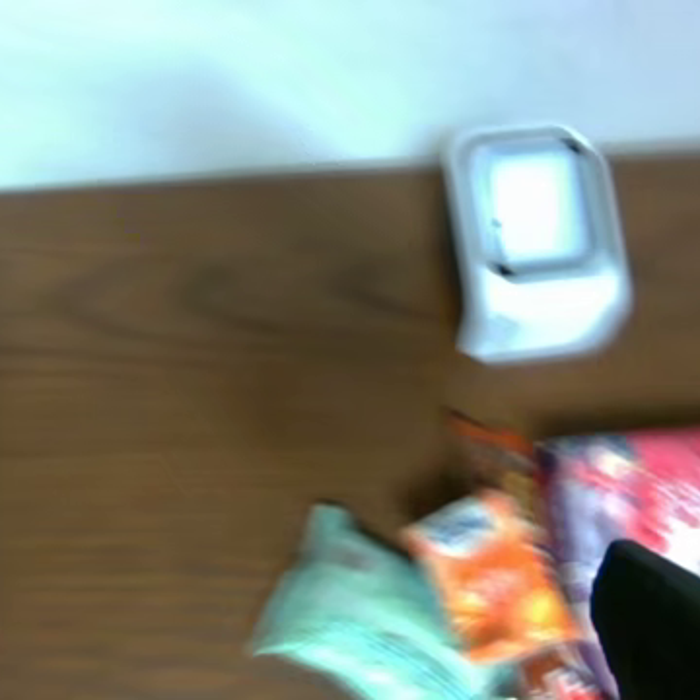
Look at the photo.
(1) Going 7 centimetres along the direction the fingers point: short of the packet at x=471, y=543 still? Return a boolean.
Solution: true
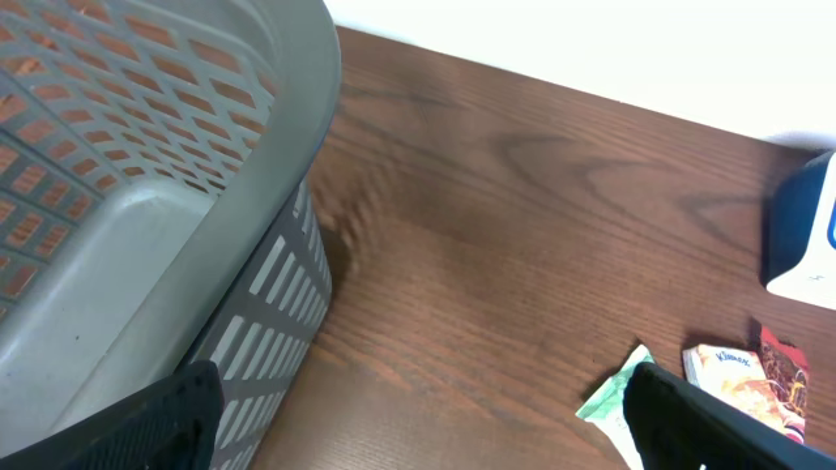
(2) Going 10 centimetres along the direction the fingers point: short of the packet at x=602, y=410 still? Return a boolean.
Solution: true
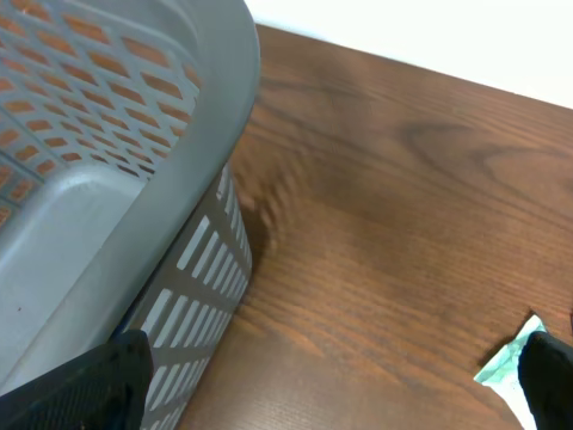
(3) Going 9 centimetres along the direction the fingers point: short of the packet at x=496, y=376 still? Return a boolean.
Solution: true
